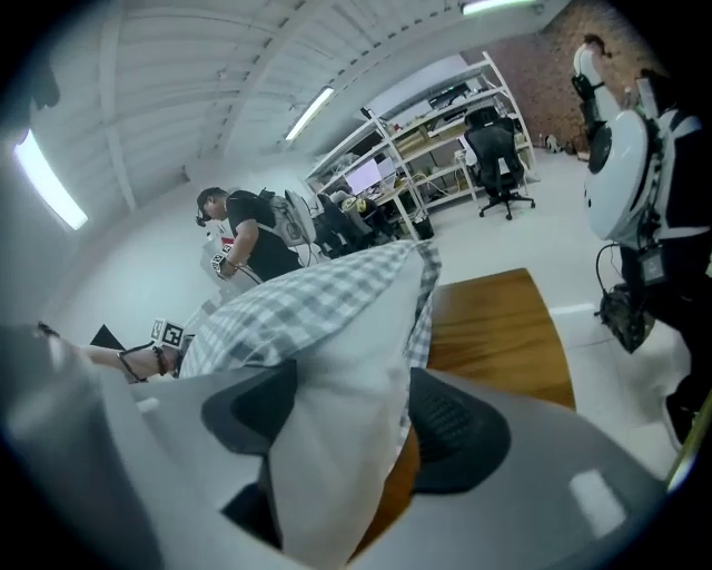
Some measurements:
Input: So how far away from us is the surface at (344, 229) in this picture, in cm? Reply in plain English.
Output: The distance between the lens and the surface at (344, 229) is 215 cm.
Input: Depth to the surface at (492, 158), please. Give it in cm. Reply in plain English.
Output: The depth of the surface at (492, 158) is 134 cm.
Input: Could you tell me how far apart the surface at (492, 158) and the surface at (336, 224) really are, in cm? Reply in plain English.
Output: In the real scene, the surface at (492, 158) and the surface at (336, 224) are separated by 209 cm, point to point.
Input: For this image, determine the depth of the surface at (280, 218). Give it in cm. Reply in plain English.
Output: From the lens, the surface at (280, 218) is about 115 cm away.
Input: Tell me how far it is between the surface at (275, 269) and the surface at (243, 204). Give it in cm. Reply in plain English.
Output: Measured in 3D, the distance from the surface at (275, 269) to the surface at (243, 204) is 51 cm.
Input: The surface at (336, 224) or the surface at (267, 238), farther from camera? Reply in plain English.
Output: Comparing the surface at (267, 238) and the surface at (336, 224), the more distant object is the surface at (336, 224).
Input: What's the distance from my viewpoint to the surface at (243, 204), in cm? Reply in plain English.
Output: The distance from the camera to the surface at (243, 204) is 95 cm.
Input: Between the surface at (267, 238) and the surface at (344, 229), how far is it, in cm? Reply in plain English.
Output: In the real scene, the surface at (344, 229) and the surface at (267, 238) are separated by 122 cm, point to point.
